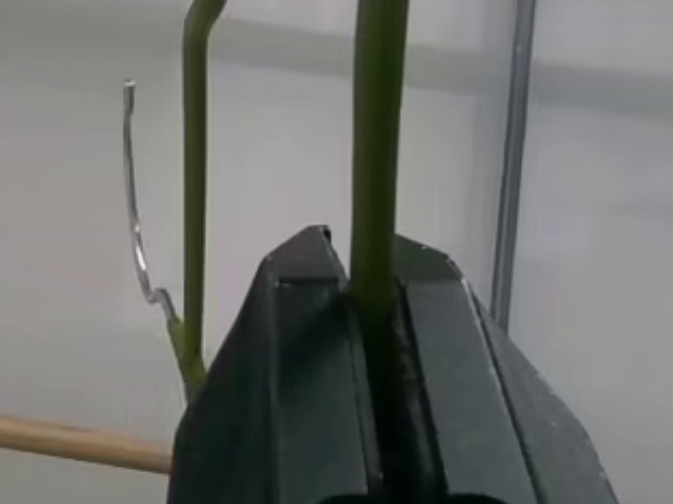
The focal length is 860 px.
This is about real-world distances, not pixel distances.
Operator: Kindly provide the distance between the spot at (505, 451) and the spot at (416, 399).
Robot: 0.3 in
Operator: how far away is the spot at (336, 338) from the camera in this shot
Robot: 2.8 in
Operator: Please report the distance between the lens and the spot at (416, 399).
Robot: 2.7 in
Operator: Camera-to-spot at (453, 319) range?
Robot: 3.0 in
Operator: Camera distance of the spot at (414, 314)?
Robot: 3.0 in
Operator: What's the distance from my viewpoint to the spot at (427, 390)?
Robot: 2.7 in
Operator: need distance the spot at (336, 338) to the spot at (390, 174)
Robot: 0.6 in
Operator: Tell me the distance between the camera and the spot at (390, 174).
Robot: 3.0 in
